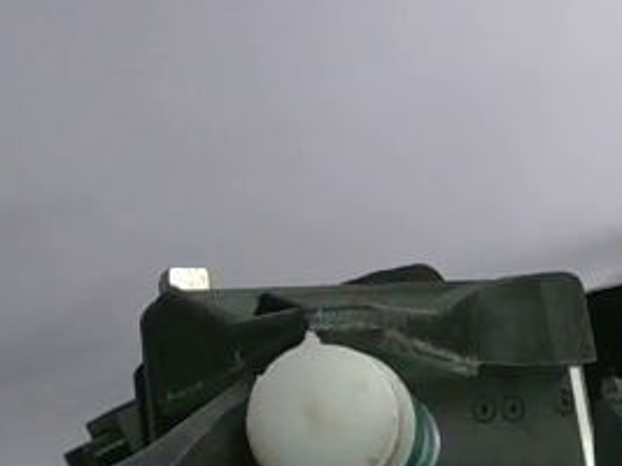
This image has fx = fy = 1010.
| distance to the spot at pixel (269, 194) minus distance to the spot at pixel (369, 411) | 72 centimetres. |
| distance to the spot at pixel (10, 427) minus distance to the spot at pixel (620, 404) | 73 centimetres. |
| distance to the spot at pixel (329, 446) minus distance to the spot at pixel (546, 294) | -11 centimetres. |
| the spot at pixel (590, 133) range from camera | 88 centimetres. |
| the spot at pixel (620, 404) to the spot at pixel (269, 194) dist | 72 centimetres. |
